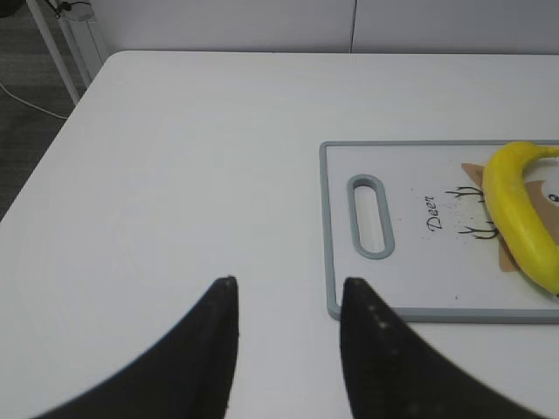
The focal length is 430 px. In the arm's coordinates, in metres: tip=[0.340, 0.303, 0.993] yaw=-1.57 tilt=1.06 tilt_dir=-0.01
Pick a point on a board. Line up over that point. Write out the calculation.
Board: pixel (410, 287)
Going straight down, the gripper lands: below the image
Gap right in the image ≈ 0.116 m
Gap up in the image ≈ 0.133 m
Image right, in the arm's axes = (cos(yaw), sin(yaw)) = (cos(-1.57), sin(-1.57)) = (0.001, -1.000)
Image up, in the arm's axes = (-sin(yaw), cos(yaw)) = (1.000, 0.001)
Move = gap right × image right + gap up × image up = 0.116 × (0.001, -1.000) + 0.133 × (1.000, 0.001) = (0.133, -0.116) m
Goal = tip + move = (0.340, 0.303) + (0.133, -0.116) = (0.473, 0.187) m
Distance to move = √(0.133² + (-0.116)²) = 0.176 m
Lined up before the move (within 0.02 m)? 0.176 ≥ 0.02, so no
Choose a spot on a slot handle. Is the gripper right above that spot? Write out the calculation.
Slot handle: pixel (370, 216)
Going straight down, the gripper lands: below the image
Gap right in the image ≈ 0.093 m
Gap up in the image ≈ 0.216 m
Image right, in the arm's axes = (cos(yaw), sin(yaw)) = (cos(-1.57), sin(-1.57)) = (0.001, -1.000)
Image up, in the arm's axes = (-sin(yaw), cos(yaw)) = (1.000, 0.001)
Move = gap right × image right + gap up × image up = 0.093 × (0.001, -1.000) + 0.216 × (1.000, 0.001) = (0.216, -0.093) m
Goal = tip + move = (0.340, 0.303) + (0.216, -0.093) = (0.556, 0.210) m
Distance to move = √(0.216² + (-0.093)²) = 0.235 m
Lined up (within 0.02 m)? 0.235 ≥ 0.02, so no
